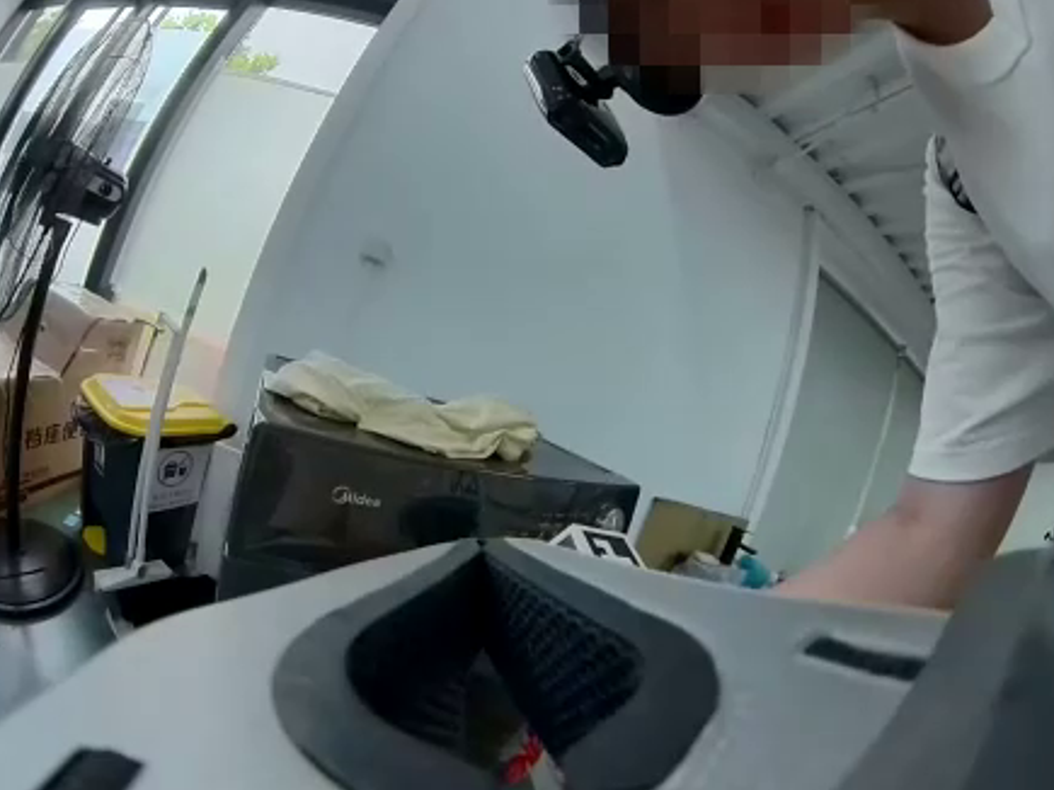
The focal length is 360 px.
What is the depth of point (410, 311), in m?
1.239
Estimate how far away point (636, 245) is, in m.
1.376
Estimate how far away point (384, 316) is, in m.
1.226
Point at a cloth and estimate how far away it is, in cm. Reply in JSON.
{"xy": [478, 427], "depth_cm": 45.2}
